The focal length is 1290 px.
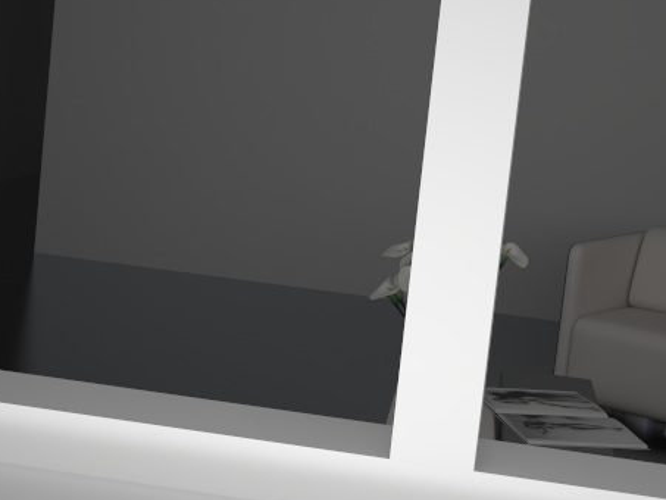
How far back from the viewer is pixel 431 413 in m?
1.22

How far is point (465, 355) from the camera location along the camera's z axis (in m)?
1.21

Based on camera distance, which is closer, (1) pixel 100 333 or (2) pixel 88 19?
(1) pixel 100 333

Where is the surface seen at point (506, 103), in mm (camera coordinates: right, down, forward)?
(158, -134, 1172)

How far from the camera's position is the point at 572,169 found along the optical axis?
677 centimetres

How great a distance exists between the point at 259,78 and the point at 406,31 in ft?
2.74

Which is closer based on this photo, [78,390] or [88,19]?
[78,390]

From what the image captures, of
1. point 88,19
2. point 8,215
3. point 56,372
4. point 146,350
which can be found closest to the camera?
point 56,372

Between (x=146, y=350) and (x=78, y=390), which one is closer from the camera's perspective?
(x=78, y=390)

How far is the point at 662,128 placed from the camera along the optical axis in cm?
666

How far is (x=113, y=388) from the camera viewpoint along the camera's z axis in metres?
1.38

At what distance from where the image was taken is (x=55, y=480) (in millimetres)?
1264

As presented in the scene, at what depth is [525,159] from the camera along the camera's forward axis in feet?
22.3

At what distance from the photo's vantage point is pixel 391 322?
6405 mm

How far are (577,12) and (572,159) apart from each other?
77 cm

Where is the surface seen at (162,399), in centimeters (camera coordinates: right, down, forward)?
(-18, 15, 136)

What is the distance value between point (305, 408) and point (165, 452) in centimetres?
351

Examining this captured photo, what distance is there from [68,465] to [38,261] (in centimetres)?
593

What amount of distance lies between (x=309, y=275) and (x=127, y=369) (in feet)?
7.09

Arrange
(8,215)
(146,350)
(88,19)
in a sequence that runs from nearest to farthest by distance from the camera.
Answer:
(146,350)
(88,19)
(8,215)

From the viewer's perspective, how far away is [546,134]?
6.76 meters

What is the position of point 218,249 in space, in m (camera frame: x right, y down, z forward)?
(-0.63, -0.01, 7.13)

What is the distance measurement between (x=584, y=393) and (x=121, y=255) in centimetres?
372
